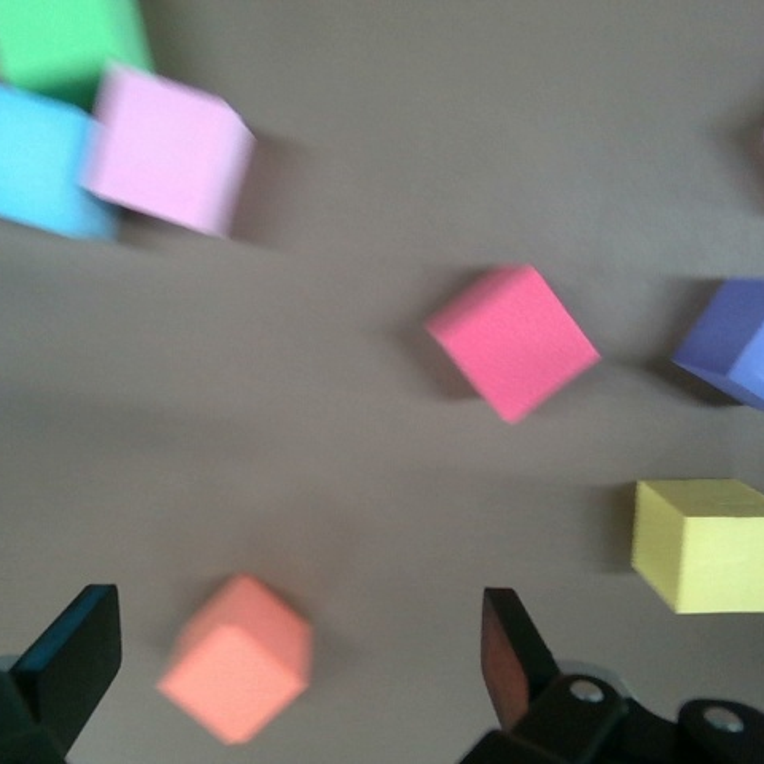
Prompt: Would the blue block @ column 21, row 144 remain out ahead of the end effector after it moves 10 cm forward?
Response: yes

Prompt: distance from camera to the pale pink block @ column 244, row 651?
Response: I'd estimate 35.9 cm.

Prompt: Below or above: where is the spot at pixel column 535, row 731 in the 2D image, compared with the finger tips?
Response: The spot at pixel column 535, row 731 appears below the finger tips in the 2D image.

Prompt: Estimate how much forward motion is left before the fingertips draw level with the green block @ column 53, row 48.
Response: Approx. 15.8 cm.

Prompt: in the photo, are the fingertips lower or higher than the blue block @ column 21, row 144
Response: The fingertips are lower in the photo.

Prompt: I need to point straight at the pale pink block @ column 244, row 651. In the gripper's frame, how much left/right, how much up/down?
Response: Go 4.6 cm left and 10.8 cm down.

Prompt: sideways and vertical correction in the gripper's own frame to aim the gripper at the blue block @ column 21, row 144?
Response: Move 15.3 cm left and 17.4 cm up.

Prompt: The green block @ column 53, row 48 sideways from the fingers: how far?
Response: Roughly 13.2 cm left.

